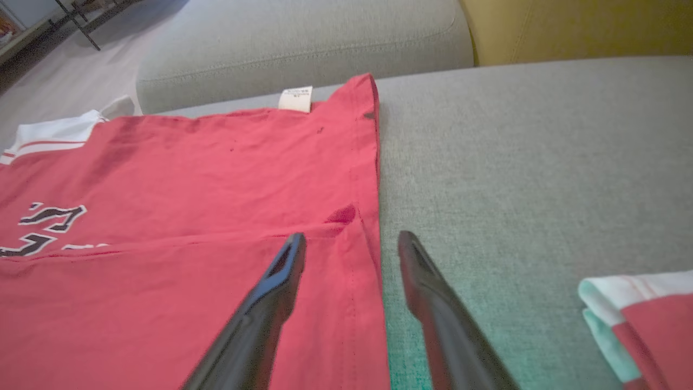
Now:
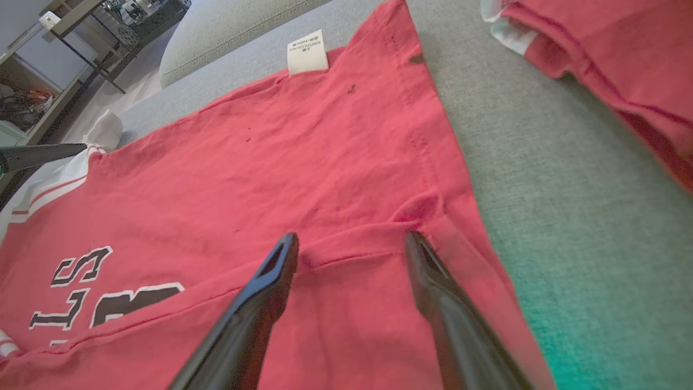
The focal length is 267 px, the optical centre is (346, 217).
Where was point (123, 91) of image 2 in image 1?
[98, 47]
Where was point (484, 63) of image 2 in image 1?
[570, 369]
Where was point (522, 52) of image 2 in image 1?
[619, 376]
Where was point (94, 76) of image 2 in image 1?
[69, 19]
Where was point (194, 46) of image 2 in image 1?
[186, 60]
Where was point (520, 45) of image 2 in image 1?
[619, 367]
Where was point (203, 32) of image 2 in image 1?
[200, 47]
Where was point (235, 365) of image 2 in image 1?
on the gripper
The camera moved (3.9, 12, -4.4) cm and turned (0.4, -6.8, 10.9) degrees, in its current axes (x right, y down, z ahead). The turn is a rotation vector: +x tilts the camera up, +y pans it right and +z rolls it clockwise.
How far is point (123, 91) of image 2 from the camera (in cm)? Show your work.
Same point in image 1: (98, 47)
Lens distortion: too large to triangulate
Depth ≈ 171.0 cm
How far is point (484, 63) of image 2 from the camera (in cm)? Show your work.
Same point in image 1: (570, 369)
Lens distortion: too large to triangulate
Depth ≈ 13.3 cm
